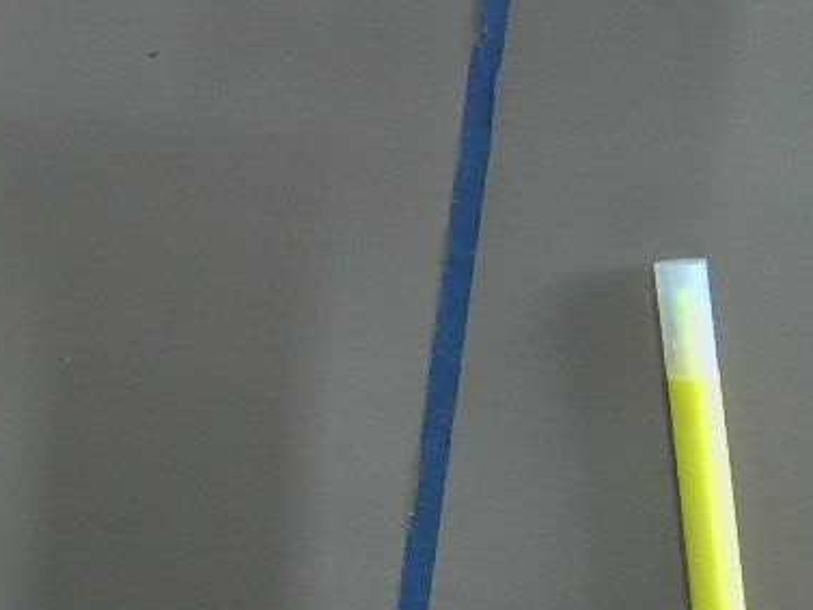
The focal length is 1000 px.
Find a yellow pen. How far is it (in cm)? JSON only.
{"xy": [680, 281], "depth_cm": 31.5}
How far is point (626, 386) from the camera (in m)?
0.320
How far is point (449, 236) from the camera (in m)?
0.325
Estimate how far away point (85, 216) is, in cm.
33.8
